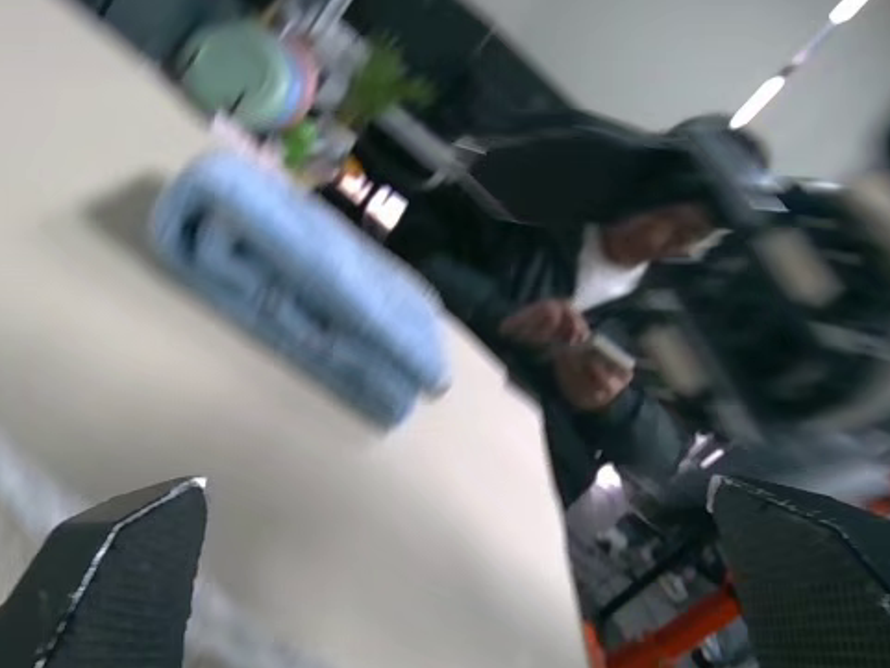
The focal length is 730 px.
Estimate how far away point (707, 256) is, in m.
0.192
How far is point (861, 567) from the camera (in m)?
0.069
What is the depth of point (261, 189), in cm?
35.4
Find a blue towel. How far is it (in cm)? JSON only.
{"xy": [250, 241], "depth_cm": 33.2}
